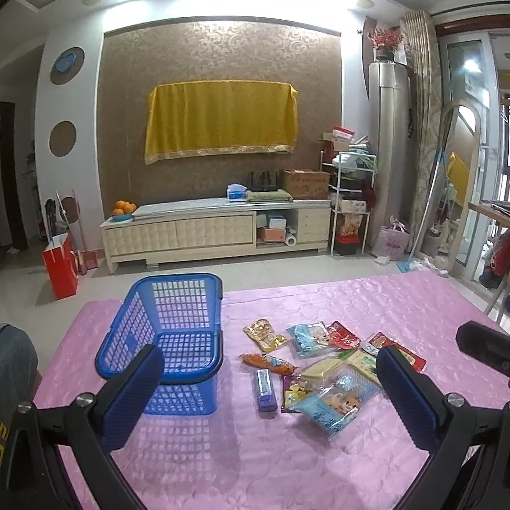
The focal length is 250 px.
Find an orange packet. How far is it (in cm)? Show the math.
Pixel: (268, 362)
Endpoints: (240, 355), (295, 371)
Apparent size = √((295 - 240)² + (371 - 355)²) = 57 px
True size ≈ 10.3 cm
Depth = focal length × true size / apparent size = 250 × 10.3 / 57 = 45.2 cm
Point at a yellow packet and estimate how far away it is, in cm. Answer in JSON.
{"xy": [265, 333], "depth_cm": 52.3}
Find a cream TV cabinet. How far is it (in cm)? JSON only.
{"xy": [215, 230], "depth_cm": 174.3}
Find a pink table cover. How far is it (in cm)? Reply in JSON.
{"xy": [265, 468], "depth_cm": 26.8}
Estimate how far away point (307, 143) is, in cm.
192.7
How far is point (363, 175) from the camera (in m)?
1.796
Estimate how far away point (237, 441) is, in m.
0.307
